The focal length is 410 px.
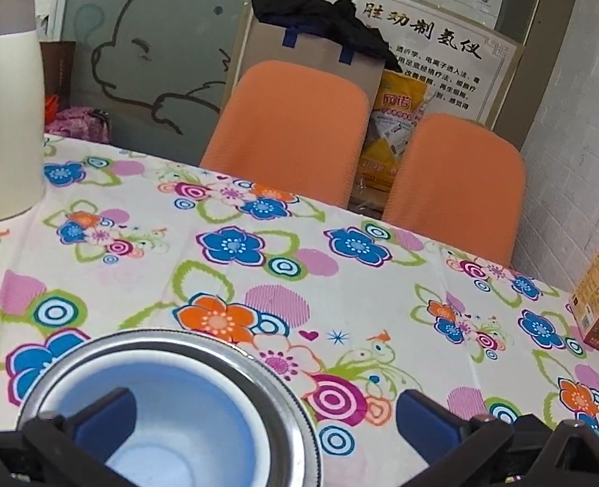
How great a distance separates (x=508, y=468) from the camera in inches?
3.05

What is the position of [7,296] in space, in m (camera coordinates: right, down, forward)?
(-0.251, 0.039, 0.287)

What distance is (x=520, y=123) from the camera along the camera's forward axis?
131.7 cm

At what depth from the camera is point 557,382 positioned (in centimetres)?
39.3

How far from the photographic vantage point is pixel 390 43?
1.276 m

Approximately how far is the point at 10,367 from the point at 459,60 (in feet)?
4.836

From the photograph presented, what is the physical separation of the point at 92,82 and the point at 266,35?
83.8 cm

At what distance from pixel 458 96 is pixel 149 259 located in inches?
51.13

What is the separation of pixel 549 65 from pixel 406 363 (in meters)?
1.382

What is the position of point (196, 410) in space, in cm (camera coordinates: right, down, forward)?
(-5.6, 9.0, 20.6)

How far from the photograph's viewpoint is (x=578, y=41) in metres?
1.016

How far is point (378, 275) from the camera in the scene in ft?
1.561

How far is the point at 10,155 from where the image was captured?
35.0 cm

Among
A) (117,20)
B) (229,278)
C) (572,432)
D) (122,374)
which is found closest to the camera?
(572,432)

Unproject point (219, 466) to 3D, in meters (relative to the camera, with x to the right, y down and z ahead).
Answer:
(-0.041, 0.117, 0.191)

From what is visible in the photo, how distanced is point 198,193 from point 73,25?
146.5 cm

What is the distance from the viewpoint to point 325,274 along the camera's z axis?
449mm

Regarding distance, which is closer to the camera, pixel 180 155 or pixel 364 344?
pixel 364 344

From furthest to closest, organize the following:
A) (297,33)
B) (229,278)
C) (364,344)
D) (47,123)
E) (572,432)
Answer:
(47,123) → (297,33) → (229,278) → (364,344) → (572,432)

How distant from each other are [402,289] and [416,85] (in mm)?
1068

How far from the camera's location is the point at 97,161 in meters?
0.549

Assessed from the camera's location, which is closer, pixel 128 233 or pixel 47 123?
pixel 128 233

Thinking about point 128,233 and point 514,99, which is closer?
point 128,233
